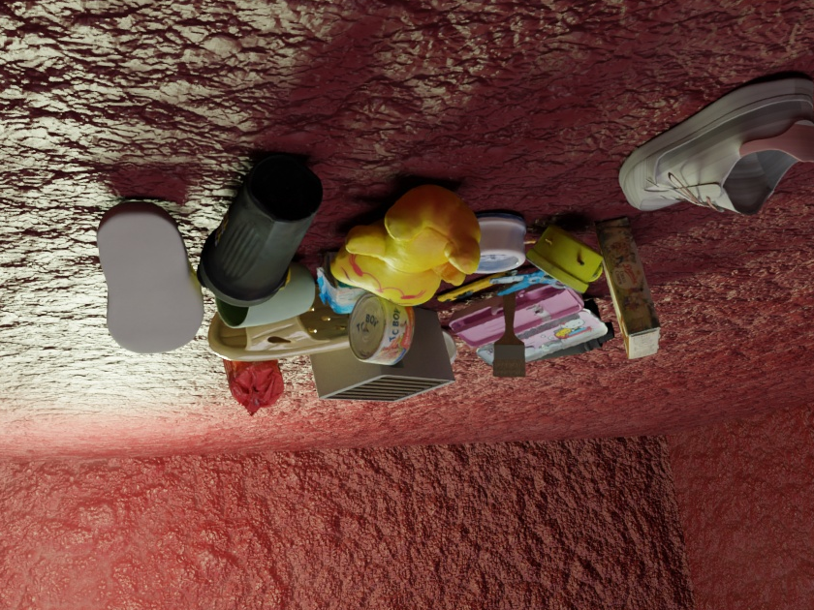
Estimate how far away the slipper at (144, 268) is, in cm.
99.9
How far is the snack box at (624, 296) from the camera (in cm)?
110.6
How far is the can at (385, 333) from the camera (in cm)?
105.8
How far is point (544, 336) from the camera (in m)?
1.39
